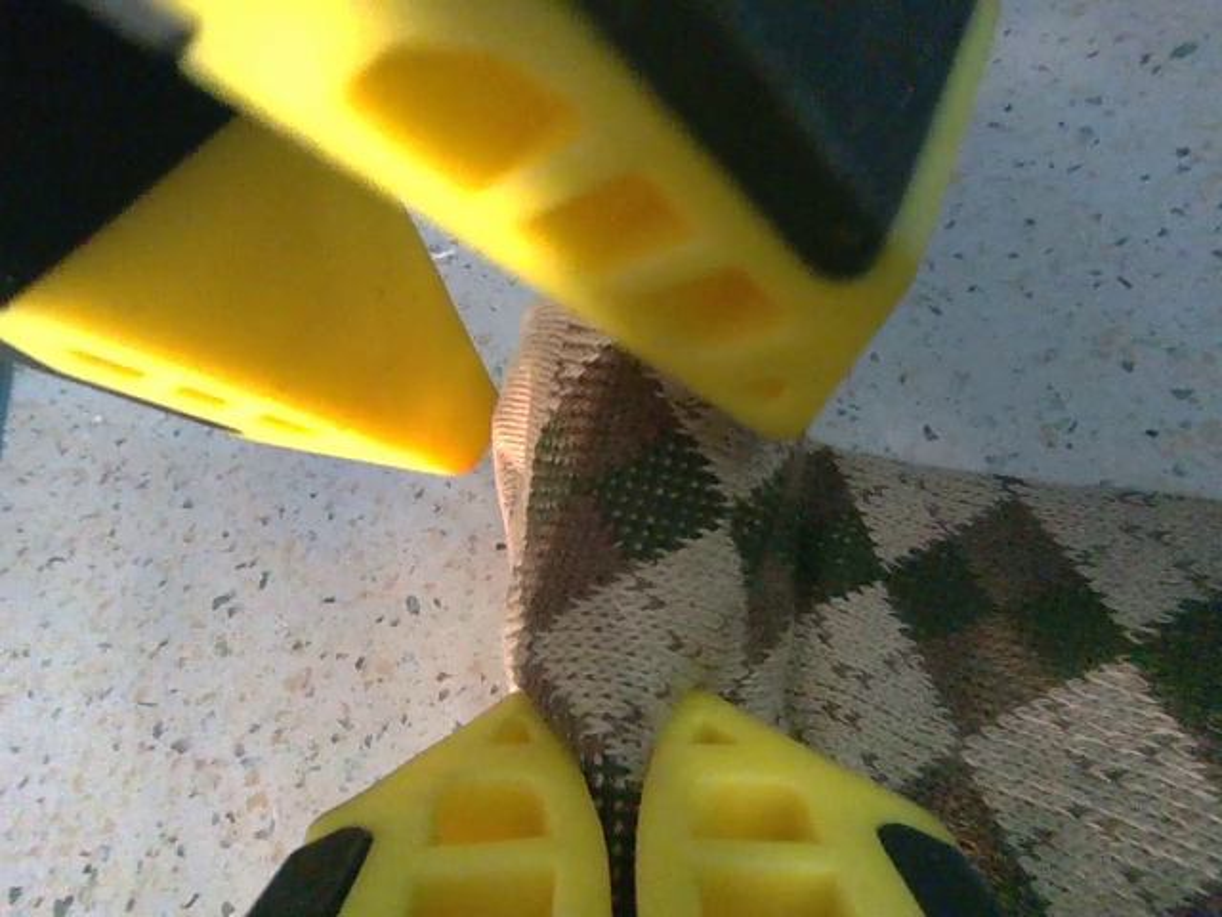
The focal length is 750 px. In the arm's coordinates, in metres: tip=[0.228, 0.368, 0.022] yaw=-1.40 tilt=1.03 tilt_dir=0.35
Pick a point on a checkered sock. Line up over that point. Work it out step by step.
Checkered sock: pixel (764, 574)
Going straight down, the gripper lands at: (625, 744)
Gap right in the image ≈ 0.019 m
Gap up in the image ≈ 0.021 m
Image right, in the arm's axes = (cos(yaw), sin(yaw)) = (cos(-1.40), sin(-1.40)) = (0.170, -0.985)
Image up, in the arm's axes = (-sin(yaw), cos(yaw)) = (0.985, 0.170)
Move = gap right · image right + gap up · image up = 0.019 · (0.170, -0.985) + 0.021 · (0.985, 0.170) = (0.024, -0.015) m
Target = tip + move = (0.228, 0.368) + (0.024, -0.015) = (0.252, 0.353) m
Distance to move = √(0.024² + (-0.015)²) = 0.028 m
Lined up before moving (within 0.02 m)? 0.028 ≥ 0.02, so no
